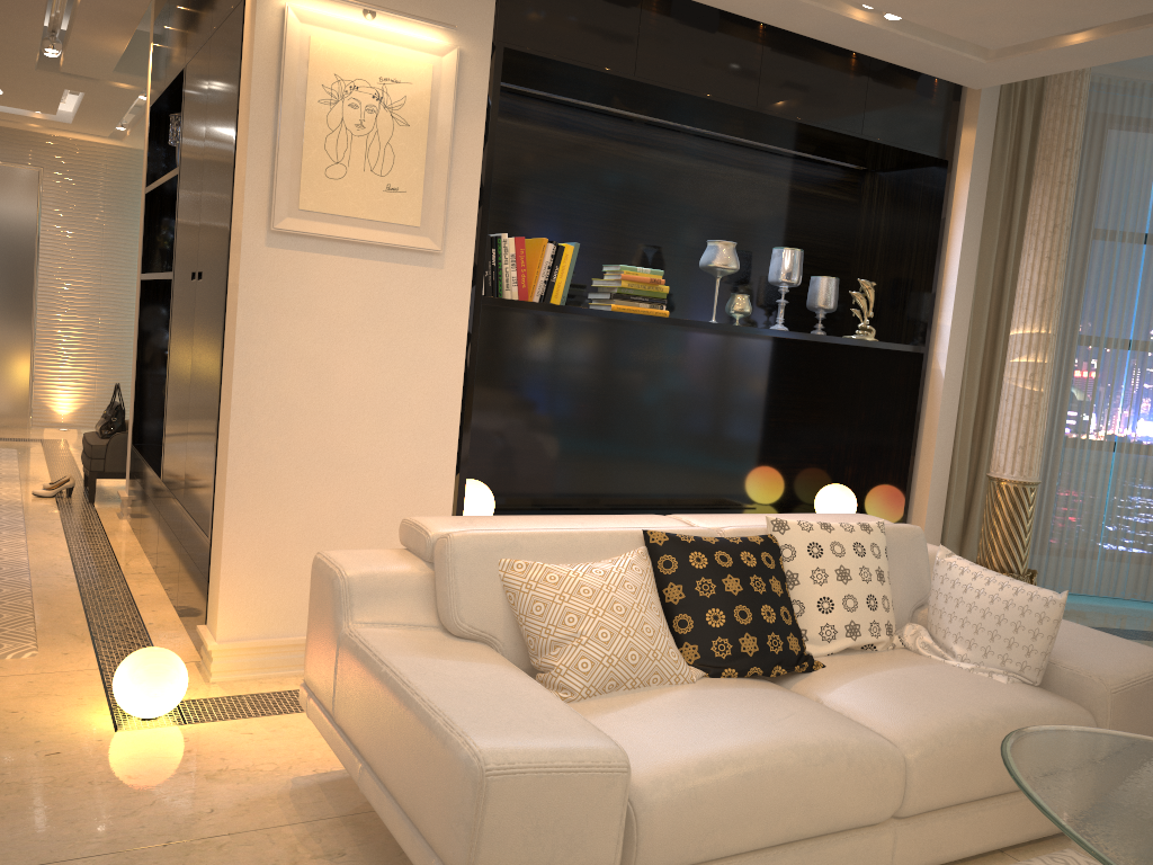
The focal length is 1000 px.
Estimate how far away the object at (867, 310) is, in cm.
489.5
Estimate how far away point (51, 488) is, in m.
6.121
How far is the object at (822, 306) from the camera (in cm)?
508.6
